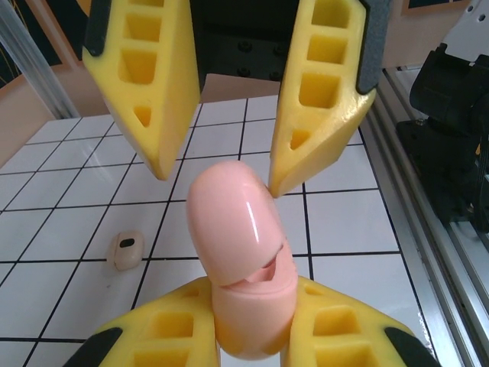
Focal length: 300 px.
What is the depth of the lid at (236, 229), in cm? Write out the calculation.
Real size ≈ 2.6 cm
Edge pixels: (209, 168), (255, 272)
Apparent size = √((255 − 209)² + (272 − 168)²) = 114 px
Depth = focal length × real size / apparent size = 300 × 2.6 / 114 = 6.8 cm
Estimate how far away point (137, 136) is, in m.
0.084
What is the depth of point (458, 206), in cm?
35.3
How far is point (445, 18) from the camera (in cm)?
56.9
